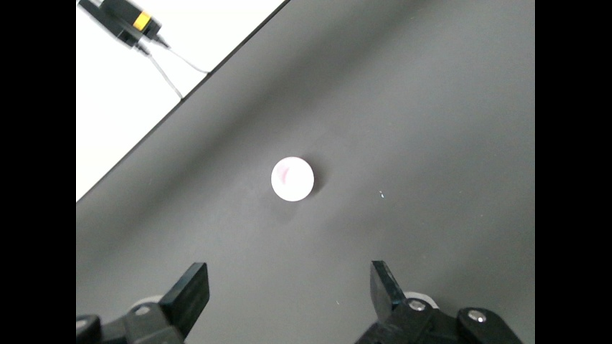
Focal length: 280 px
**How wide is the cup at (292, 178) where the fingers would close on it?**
3 inches.

